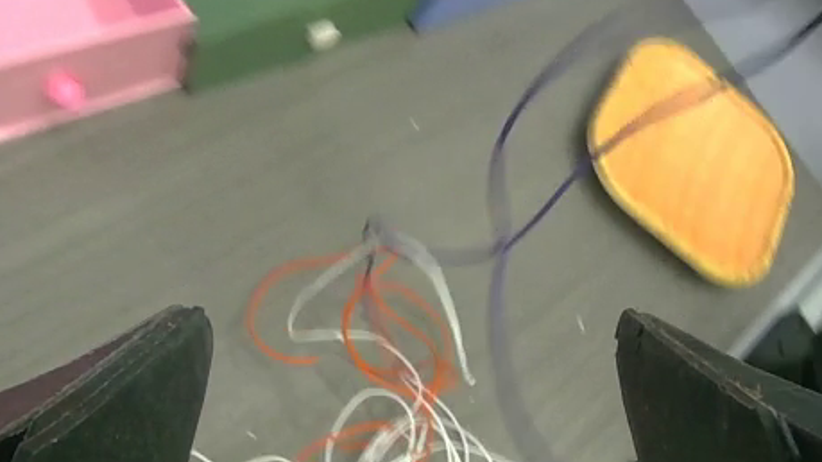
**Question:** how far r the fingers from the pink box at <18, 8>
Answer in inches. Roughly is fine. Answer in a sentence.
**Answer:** Distance is 16 inches.

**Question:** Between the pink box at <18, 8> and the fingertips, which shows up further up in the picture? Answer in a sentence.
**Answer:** The pink box at <18, 8> is further up in the picture.

